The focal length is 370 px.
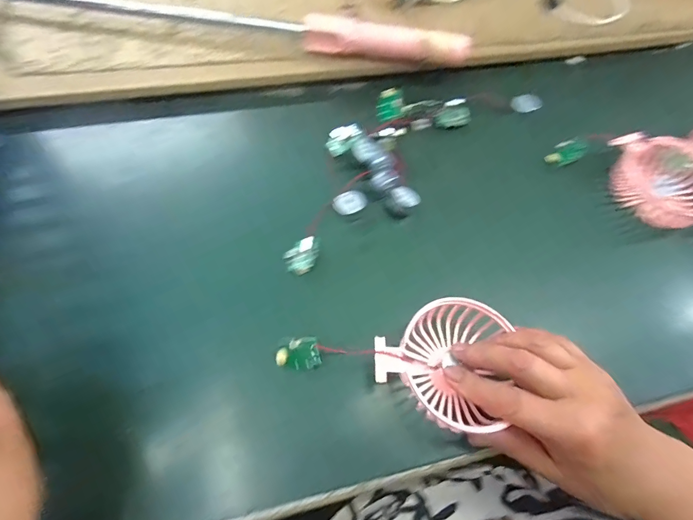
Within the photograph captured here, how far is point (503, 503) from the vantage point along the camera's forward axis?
294 millimetres

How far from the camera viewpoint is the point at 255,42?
39.4cm

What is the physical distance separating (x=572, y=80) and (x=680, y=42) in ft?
0.434

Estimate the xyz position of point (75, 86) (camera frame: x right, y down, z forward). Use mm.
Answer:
(-259, -165, 356)

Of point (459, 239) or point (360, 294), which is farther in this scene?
point (360, 294)

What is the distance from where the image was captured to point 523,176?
1.543 ft

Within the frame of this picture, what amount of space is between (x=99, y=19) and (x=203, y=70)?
0.124 metres

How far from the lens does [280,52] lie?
0.394 m

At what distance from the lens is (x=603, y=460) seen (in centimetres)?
20.6

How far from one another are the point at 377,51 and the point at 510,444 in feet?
1.230

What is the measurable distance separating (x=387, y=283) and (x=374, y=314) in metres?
0.059

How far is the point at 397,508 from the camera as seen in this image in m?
0.324

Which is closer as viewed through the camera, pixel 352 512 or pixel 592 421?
pixel 592 421

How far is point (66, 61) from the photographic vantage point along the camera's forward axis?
0.372 meters

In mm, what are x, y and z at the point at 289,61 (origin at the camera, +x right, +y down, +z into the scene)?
(-61, -212, 396)

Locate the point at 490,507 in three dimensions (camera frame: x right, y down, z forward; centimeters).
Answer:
(11.6, 19.9, 29.4)

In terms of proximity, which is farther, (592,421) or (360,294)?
(360,294)

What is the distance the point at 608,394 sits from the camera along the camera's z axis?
0.225 m

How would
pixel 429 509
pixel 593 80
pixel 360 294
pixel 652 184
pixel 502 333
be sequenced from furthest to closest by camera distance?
pixel 360 294
pixel 593 80
pixel 652 184
pixel 429 509
pixel 502 333

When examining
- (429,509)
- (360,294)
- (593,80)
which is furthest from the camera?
(360,294)

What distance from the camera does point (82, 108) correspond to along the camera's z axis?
0.359 meters

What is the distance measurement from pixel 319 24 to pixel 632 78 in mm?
393

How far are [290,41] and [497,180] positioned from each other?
0.311 metres
